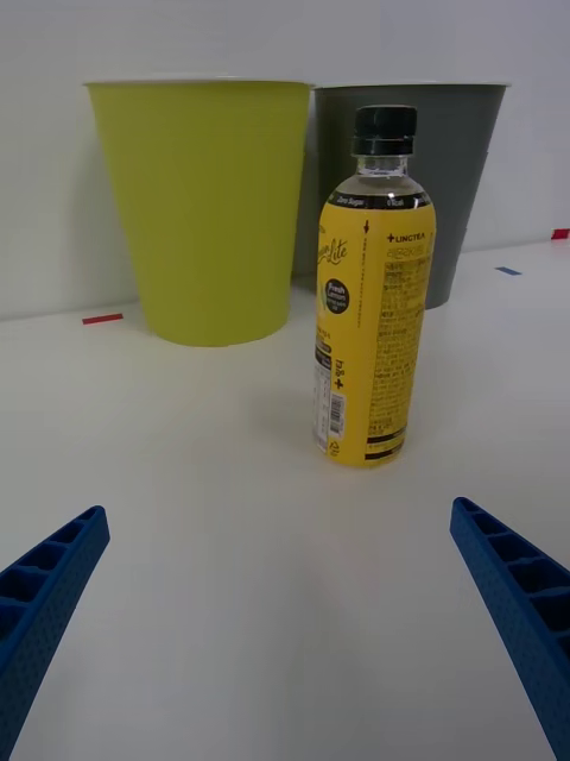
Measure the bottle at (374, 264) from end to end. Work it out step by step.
Physical size ≈ 20.2 cm
Opposite edges: (363, 464), (384, 106)
Size in the image = sqrt((384 - 363)^2 + (464 - 106)^2) = 359 px
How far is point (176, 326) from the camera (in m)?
0.46
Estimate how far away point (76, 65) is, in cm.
45.4
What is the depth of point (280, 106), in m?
0.37
